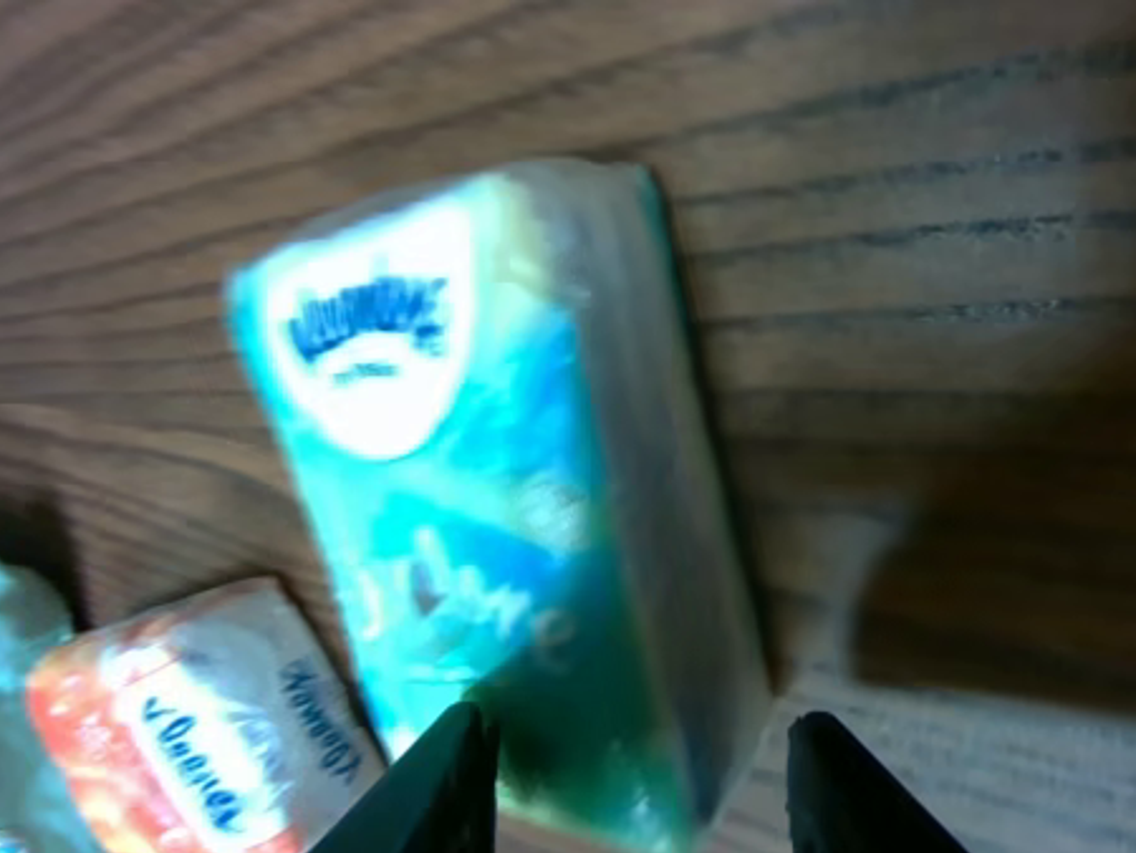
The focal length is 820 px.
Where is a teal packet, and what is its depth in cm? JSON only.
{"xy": [455, 324], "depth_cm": 7.9}
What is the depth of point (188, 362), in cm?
14.8
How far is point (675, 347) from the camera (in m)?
0.10
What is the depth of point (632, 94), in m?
0.09
